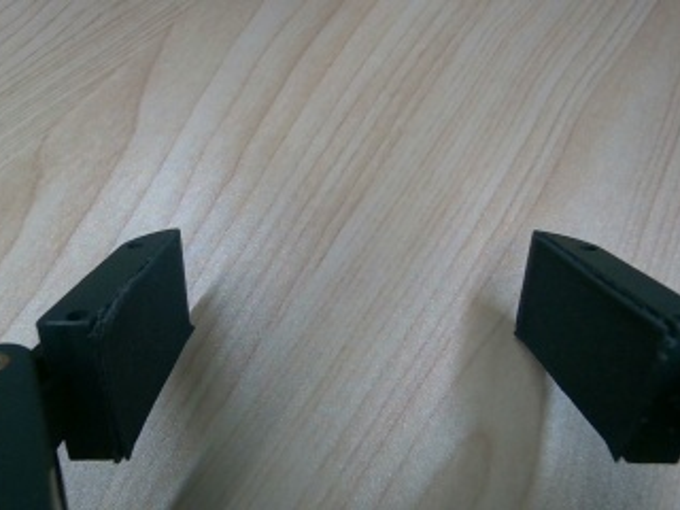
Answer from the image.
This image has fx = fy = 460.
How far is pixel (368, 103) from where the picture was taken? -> 0.136 metres
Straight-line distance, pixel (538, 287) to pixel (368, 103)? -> 0.076 metres
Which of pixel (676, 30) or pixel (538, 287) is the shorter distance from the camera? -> pixel (538, 287)
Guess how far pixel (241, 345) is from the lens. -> 0.102 metres
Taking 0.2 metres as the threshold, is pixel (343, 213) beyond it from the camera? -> no
